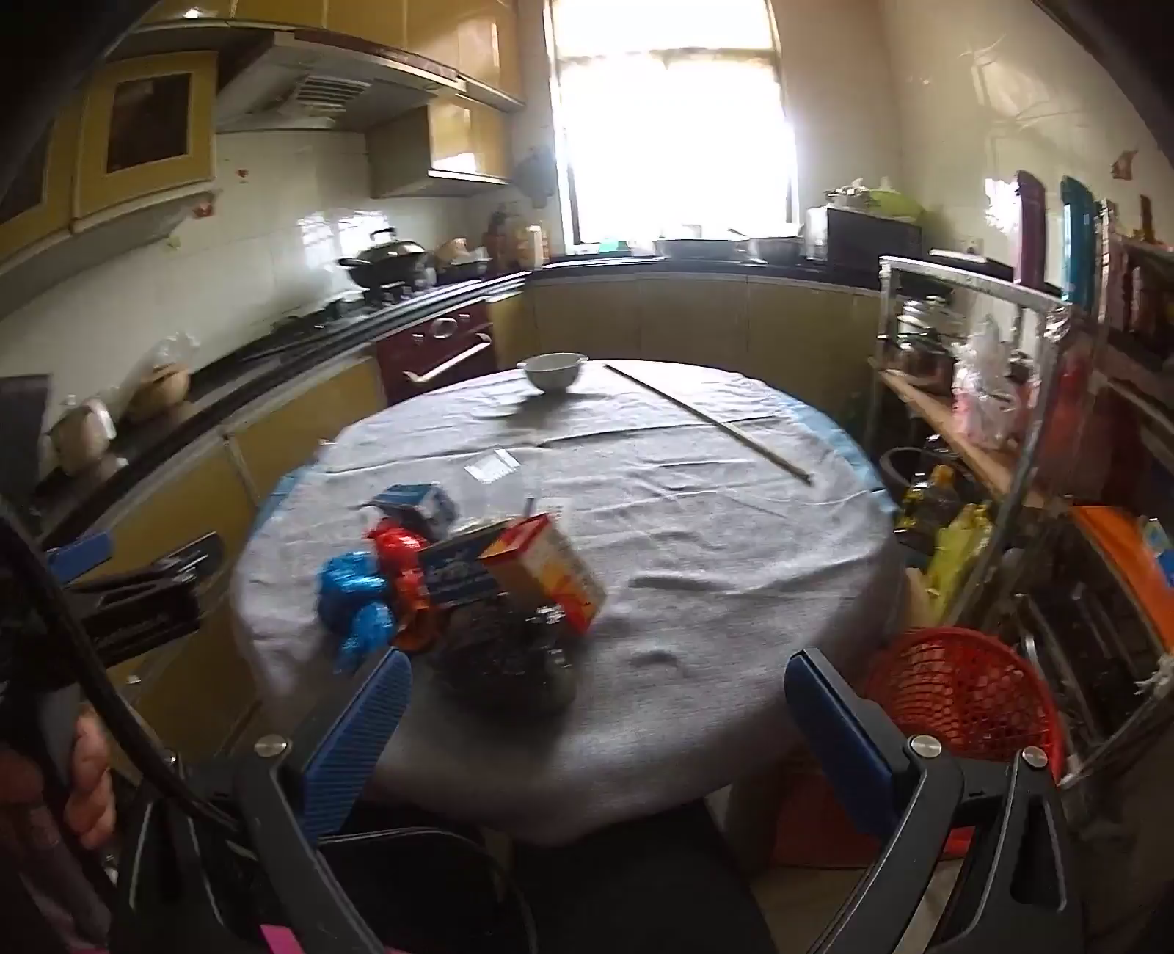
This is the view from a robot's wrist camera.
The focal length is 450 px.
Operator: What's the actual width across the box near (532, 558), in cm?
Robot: Looks like 5.5 cm.
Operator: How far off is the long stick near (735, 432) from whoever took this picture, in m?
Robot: It's roughly 0.596 m from the lens.
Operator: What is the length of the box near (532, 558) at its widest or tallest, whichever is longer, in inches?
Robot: Best guess, 3.7 in.
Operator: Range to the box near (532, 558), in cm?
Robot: The box near (532, 558) sits about 29.5 cm away.
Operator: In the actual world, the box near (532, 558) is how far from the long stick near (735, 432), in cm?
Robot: Just about 40.9 cm.
